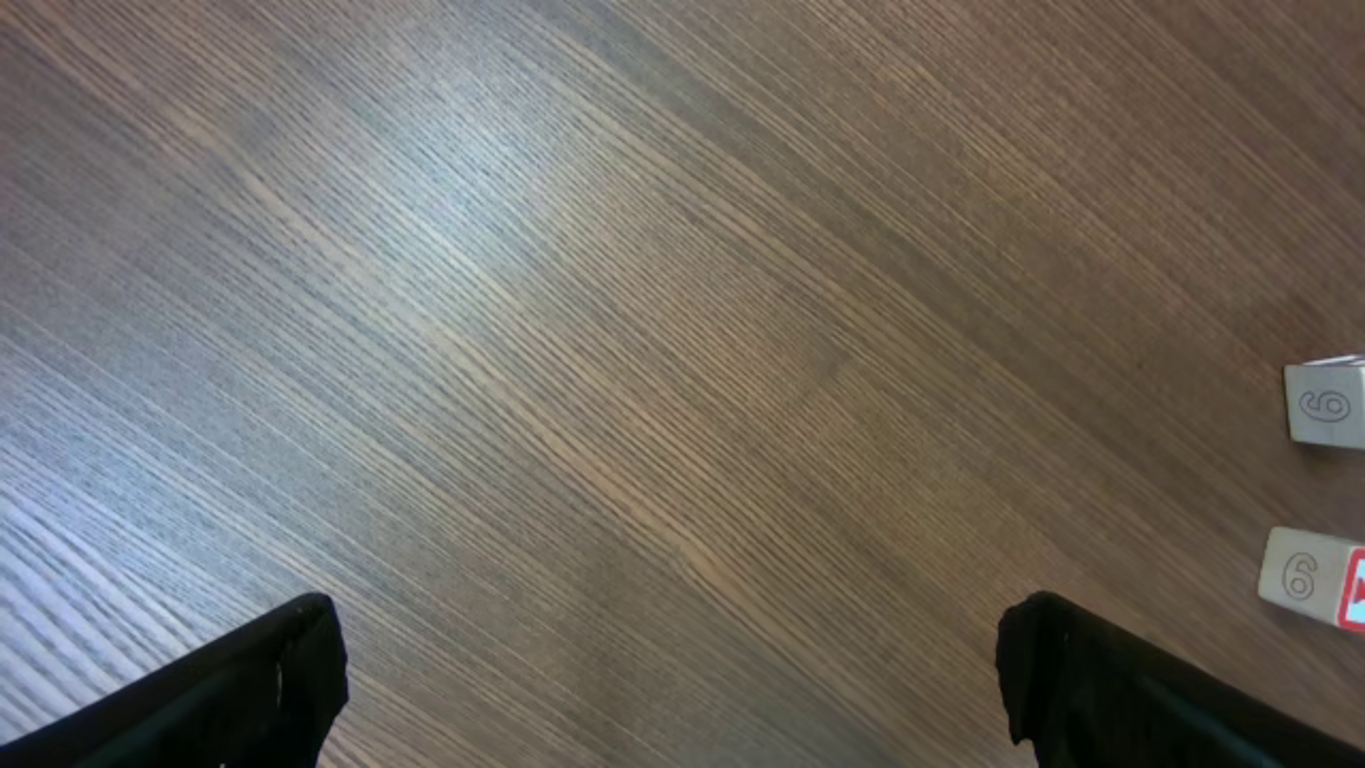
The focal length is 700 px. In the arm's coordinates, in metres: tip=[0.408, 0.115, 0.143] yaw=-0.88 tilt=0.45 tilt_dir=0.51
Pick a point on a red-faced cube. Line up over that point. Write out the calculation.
Red-faced cube: pixel (1312, 577)
Spot straight below the gripper: (644, 473)
Gap right in the image: about 0.249 m
Gap up in the image: about -0.037 m
Image right, in the arm's axes = (cos(yaw), sin(yaw)) = (cos(-0.88), sin(-0.88)) = (0.637, -0.771)
Image up, in the arm's axes = (-sin(yaw), cos(yaw)) = (0.771, 0.637)
Move = gap right * image right + gap up * image up = 0.249 * (0.637, -0.771) + (-0.037) * (0.771, 0.637) = (0.130, -0.216) m
Target = tip + move = (0.408, 0.115) + (0.130, -0.216) = (0.538, -0.101) m
Length of the move = sqrt(0.130^2 + (-0.216)^2) = 0.252 m
Lined up to begin with (within 0.02 m)? 0.252 >= 0.02, so no
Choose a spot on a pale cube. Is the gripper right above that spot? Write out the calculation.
Pale cube: pixel (1329, 400)
Spot straight below the gripper: (644, 473)
Gap right in the image: about 0.253 m
Gap up in the image: about 0.030 m
Image right, in the arm's axes = (cos(yaw), sin(yaw)) = (cos(-0.88), sin(-0.88)) = (0.637, -0.771)
Image up, in the arm's axes = (-sin(yaw), cos(yaw)) = (0.771, 0.637)
Move = gap right * image right + gap up * image up = 0.253 * (0.637, -0.771) + 0.030 * (0.771, 0.637) = (0.184, -0.176) m
Target = tip + move = (0.408, 0.115) + (0.184, -0.176) = (0.592, -0.061) m
Length of the move = sqrt(0.184^2 + (-0.176)^2) = 0.255 m
Lined up (within 0.02 m)? 0.255 >= 0.02, so no
